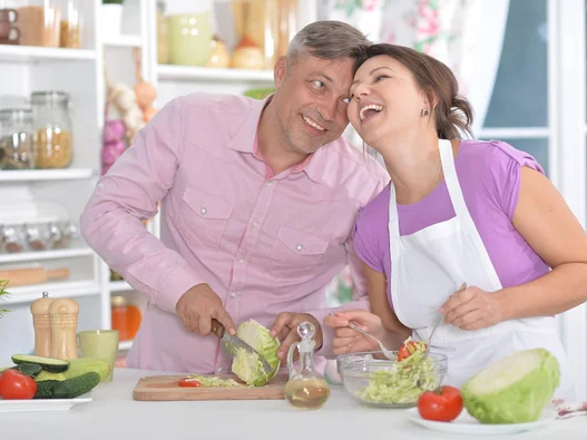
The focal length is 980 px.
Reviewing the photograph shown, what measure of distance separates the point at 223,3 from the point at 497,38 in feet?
3.96

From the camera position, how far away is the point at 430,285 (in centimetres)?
221

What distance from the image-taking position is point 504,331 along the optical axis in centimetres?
212

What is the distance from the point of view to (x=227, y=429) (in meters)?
1.78

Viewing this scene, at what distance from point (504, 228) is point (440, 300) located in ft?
0.71

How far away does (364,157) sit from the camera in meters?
2.70

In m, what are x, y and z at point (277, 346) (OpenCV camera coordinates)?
(-0.03, 0.28, 2.21)

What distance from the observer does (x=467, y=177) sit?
217cm

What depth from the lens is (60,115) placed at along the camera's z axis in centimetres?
351

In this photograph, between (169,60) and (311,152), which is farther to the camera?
(169,60)

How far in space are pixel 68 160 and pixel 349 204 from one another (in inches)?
53.7

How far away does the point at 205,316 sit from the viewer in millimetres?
2282

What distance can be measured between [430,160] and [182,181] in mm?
732

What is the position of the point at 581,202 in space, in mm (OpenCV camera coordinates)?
(1219, -75, 4145)

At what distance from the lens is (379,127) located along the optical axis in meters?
2.18

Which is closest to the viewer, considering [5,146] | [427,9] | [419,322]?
[419,322]

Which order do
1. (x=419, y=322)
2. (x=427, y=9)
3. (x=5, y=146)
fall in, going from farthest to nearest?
(x=427, y=9), (x=5, y=146), (x=419, y=322)

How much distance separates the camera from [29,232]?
11.4ft

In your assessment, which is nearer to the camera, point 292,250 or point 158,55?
point 292,250

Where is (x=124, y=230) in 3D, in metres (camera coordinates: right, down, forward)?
(-0.43, 0.03, 2.48)

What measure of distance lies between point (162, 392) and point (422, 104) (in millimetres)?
866

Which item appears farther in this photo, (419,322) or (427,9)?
(427,9)

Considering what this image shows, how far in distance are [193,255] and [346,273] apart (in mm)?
1619
